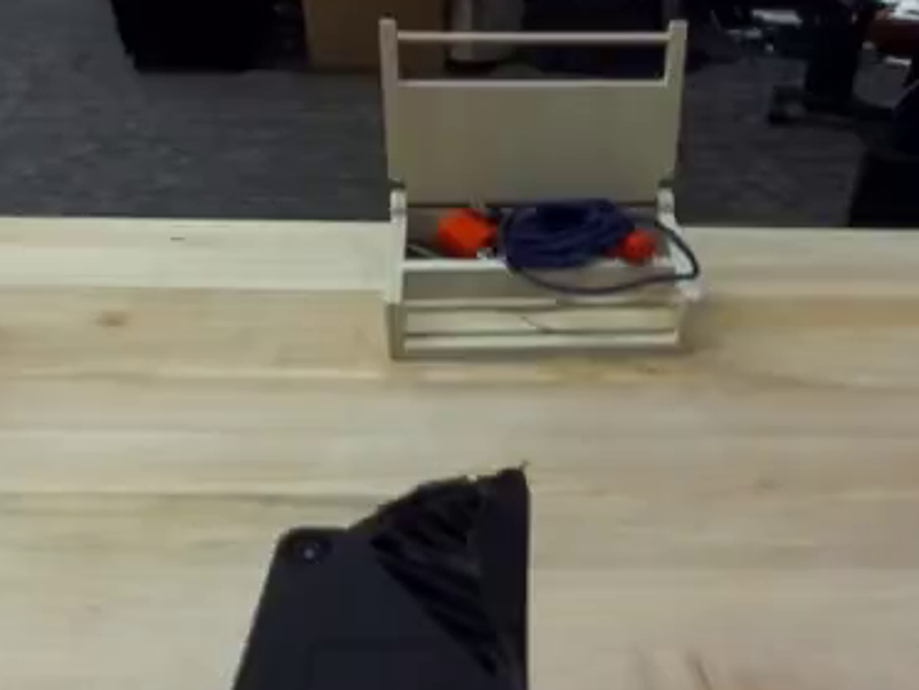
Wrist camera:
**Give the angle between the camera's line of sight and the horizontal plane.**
38 degrees

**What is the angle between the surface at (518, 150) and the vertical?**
7 degrees

